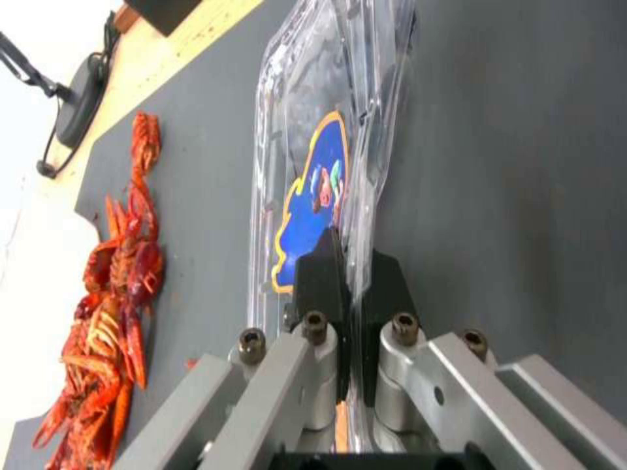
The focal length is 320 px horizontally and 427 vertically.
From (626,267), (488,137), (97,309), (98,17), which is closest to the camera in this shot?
(626,267)

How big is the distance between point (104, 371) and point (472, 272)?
300mm

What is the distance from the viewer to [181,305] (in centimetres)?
28.0

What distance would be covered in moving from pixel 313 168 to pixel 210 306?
0.148m

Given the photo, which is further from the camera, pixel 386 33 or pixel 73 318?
pixel 73 318

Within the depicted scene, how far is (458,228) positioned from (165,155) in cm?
33.7

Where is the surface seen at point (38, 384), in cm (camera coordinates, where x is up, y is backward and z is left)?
(-11.7, -33.1, 28.9)

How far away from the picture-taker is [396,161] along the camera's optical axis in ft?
0.613

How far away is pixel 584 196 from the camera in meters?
0.131

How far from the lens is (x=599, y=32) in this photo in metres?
0.143

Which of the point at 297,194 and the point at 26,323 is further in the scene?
the point at 26,323

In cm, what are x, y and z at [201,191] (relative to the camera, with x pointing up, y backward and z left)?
(3.3, -30.7, 10.9)

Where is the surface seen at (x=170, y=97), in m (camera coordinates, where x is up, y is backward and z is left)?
(0.135, -0.408, 0.185)

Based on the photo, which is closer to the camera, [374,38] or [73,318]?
[374,38]

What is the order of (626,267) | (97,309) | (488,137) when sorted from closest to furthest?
(626,267)
(488,137)
(97,309)

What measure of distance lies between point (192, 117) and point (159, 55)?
0.613ft

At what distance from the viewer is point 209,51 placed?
1.234 feet

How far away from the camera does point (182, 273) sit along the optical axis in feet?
0.953

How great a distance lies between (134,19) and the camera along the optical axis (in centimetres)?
60.9

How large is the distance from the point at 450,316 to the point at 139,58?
584 mm

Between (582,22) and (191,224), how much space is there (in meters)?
0.296

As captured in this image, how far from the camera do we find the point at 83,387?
1.010 feet

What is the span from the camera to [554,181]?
139 mm
